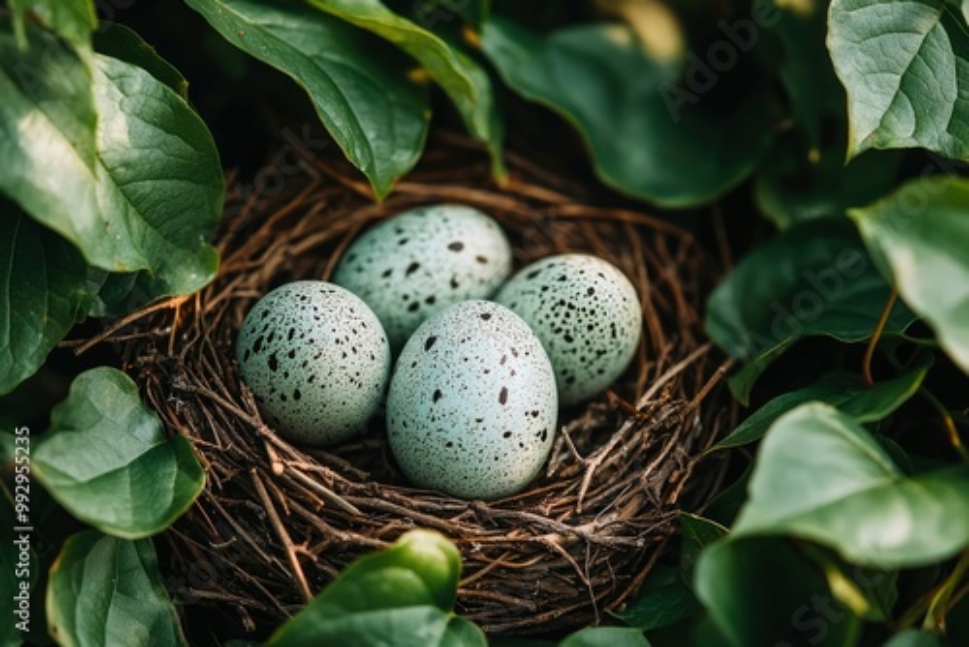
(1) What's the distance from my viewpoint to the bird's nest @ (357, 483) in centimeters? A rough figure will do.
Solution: 24
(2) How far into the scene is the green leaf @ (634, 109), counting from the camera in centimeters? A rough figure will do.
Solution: 29
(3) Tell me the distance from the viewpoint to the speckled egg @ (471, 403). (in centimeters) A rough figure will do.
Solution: 24
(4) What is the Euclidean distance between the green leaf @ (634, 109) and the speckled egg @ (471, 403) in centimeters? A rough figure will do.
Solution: 8
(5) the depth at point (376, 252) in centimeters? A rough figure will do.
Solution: 27
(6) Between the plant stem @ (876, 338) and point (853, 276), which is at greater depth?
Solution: point (853, 276)
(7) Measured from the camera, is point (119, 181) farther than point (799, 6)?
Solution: No.
